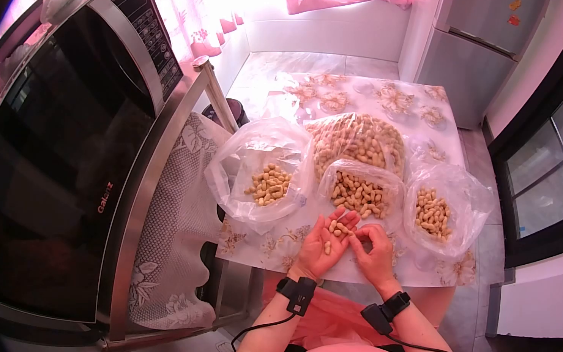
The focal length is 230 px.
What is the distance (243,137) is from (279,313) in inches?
14.89

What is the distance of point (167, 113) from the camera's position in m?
0.38

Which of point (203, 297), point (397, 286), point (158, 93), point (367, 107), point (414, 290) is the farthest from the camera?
point (367, 107)

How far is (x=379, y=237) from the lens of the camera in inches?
15.65

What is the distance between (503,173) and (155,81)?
5.326ft

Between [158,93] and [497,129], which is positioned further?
[497,129]

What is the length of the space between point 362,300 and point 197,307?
747 mm

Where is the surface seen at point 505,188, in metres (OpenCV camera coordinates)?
(1.280, 0.067, 0.869)

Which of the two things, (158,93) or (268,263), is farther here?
(268,263)

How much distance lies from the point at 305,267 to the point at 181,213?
257mm

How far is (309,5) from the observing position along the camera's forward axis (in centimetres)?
122.0

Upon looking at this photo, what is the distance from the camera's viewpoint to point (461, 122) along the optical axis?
118.6 cm

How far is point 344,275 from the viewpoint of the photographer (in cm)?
44.7

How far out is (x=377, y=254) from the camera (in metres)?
0.39

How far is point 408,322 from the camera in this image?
313mm

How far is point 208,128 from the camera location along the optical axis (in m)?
0.52

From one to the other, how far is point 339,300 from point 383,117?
0.51 metres

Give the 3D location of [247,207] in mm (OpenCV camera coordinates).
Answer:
(-73, 65, 488)

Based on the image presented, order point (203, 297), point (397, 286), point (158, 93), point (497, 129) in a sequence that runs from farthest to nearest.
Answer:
point (497, 129), point (203, 297), point (397, 286), point (158, 93)

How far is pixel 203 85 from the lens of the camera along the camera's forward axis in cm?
44.9

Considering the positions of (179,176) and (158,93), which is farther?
(179,176)

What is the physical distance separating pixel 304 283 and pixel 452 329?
0.95 meters

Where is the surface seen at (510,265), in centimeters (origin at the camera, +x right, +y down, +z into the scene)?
(113.7, 46.2, 67.6)
